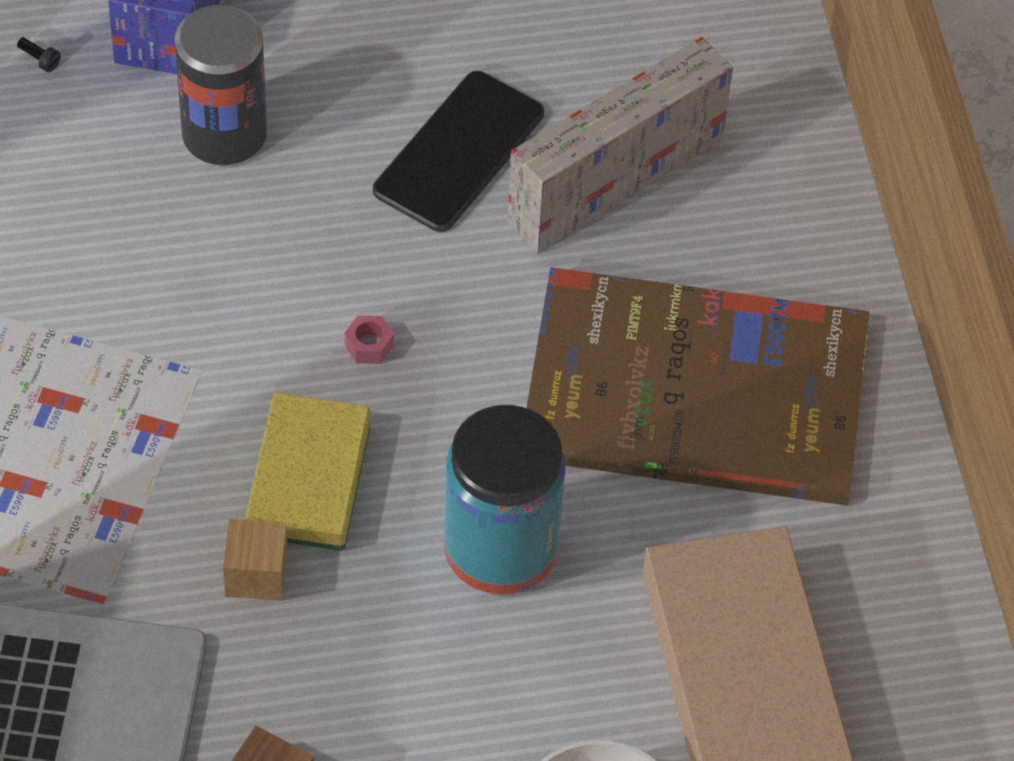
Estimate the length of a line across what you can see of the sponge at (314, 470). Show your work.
True span ≈ 7.4 cm
Edges: (258, 459), (358, 480)
Apparent span = √((358 - 258)² + (480 - 459)²) = 102 px
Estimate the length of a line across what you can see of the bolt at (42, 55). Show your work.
True span ≈ 3.7 cm
Edges: (19, 40), (57, 65)
Apparent span = √((57 - 19)² + (65 - 40)²) = 45 px
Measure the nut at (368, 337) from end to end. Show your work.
True span ≈ 3.6 cm
Edges: (368, 315), (368, 363)
Apparent span = 363 - 315 = 48 px
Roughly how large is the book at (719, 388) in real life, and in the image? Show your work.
True span ≈ 24.3 cm
Edges: (534, 363), (859, 408)
Apparent span = √((859 - 534)² + (408 - 363)²) = 328 px
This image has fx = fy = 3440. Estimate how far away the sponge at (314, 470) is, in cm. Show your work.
Distance from the camera = focal length · true span / apparent span = 3440 · 7.4 / 102 = 249.6 cm
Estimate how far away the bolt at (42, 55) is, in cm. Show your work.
Distance from the camera = focal length · true span / apparent span = 3440 · 3.7 / 45 = 282.8 cm
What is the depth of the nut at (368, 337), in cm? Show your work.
Distance from the camera = focal length · true span / apparent span = 3440 · 3.6 / 48 = 258.0 cm
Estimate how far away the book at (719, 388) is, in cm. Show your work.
Distance from the camera = focal length · true span / apparent span = 3440 · 24.3 / 328 = 254.9 cm
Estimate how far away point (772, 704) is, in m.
2.376
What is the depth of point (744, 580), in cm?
243.0
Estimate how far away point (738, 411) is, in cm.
254.0
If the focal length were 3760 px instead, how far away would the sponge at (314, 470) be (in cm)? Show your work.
Distance from the camera = focal length · true span / apparent span = 3760 · 7.4 / 102 = 272.8 cm
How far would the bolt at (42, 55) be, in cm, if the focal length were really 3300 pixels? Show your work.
Distance from the camera = focal length · true span / apparent span = 3300 · 3.7 / 45 = 271.3 cm
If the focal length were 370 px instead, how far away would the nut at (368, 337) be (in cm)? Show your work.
Distance from the camera = focal length · true span / apparent span = 370 · 3.6 / 48 = 27.8 cm
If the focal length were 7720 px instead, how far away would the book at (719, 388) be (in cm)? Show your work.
Distance from the camera = focal length · true span / apparent span = 7720 · 24.3 / 328 = 571.9 cm
